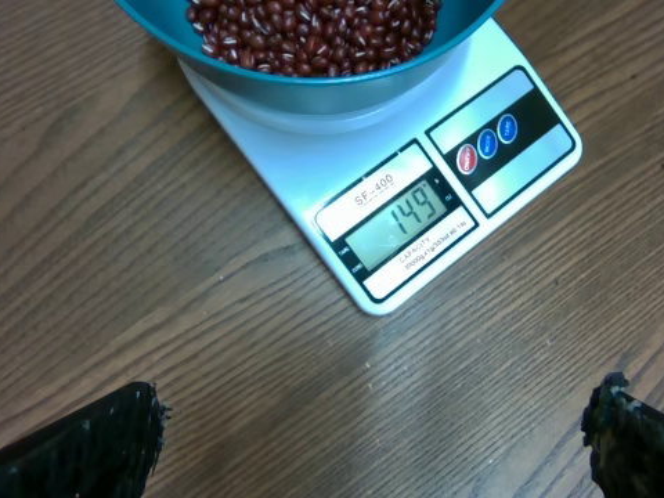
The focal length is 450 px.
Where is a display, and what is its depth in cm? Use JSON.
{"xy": [417, 208], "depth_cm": 22.8}
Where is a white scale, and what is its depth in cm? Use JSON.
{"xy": [399, 179], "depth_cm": 22.7}
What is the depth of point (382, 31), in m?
0.20
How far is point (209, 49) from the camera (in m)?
0.20
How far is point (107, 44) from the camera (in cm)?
24.4
